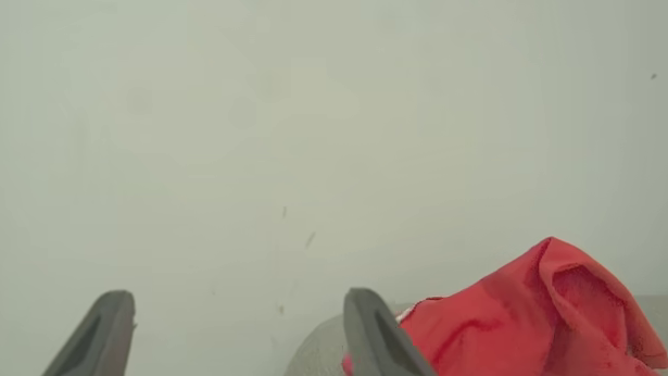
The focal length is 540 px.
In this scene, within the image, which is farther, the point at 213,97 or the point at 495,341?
the point at 213,97

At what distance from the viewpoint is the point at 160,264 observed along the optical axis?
24.41 inches

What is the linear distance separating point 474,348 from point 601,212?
1.431ft

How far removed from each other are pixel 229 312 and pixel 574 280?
0.435m

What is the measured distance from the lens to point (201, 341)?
25.62 inches

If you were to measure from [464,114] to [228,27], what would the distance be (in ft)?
0.898

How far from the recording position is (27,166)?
1.882ft

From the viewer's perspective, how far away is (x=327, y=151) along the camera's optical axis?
0.624m

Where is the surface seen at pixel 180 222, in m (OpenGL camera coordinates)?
(-0.181, -0.038, -0.613)

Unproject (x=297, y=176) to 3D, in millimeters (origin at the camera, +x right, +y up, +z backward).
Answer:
(-44, 13, -624)

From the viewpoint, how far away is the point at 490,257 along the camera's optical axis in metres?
0.681

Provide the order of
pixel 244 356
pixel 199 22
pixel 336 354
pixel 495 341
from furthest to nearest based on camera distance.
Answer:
pixel 244 356, pixel 199 22, pixel 336 354, pixel 495 341

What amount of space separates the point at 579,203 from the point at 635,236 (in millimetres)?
90

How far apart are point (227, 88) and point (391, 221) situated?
0.799ft

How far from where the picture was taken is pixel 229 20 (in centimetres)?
57.9

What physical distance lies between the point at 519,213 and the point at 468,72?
179 millimetres

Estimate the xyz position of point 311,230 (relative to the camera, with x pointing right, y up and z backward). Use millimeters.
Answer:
(-28, -51, -641)

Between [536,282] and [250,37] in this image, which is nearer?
[536,282]

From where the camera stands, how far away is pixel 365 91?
61.6cm

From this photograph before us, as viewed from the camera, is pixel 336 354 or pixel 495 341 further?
pixel 336 354

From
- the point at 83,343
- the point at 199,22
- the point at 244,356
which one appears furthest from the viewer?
the point at 244,356

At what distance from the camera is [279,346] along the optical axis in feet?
2.190

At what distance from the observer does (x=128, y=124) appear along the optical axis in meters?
0.583
